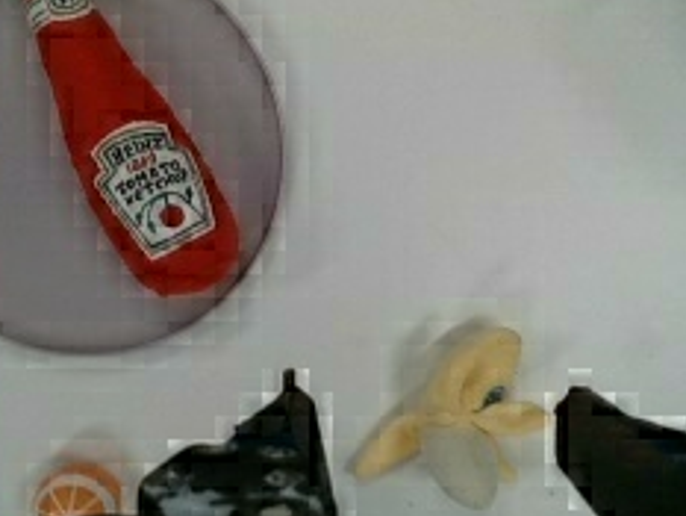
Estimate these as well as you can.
Query: Estimate the distance from the camera to the point at (487, 378). (Unit: inches) A rough figure will do. Answer in JSON.
Result: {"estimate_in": 23}
Query: Judging from the image, how far is the point at (640, 246) from the point at (546, 311) (inches)? A rough figure will do. Answer in JSON.
Result: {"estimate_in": 3}
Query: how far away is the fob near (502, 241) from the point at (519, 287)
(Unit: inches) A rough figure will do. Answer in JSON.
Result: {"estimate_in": null}
Query: Where along the depth axis is the banana, counting from the camera (inches)? A rough figure will do. Answer in JSON.
Result: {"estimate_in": 22}
